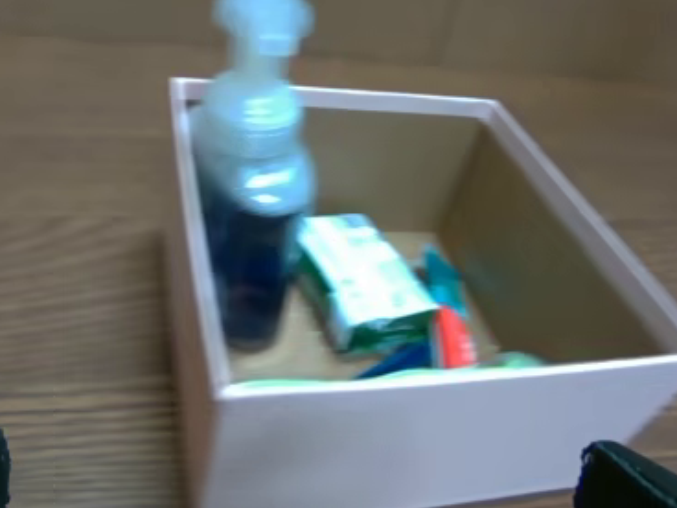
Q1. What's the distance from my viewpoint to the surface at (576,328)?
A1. I'd estimate 301 mm.

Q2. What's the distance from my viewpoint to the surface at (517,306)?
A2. I'd estimate 342 mm.

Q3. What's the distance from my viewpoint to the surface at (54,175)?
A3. I'd estimate 373 mm.

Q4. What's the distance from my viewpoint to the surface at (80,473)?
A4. I'd estimate 240 mm.

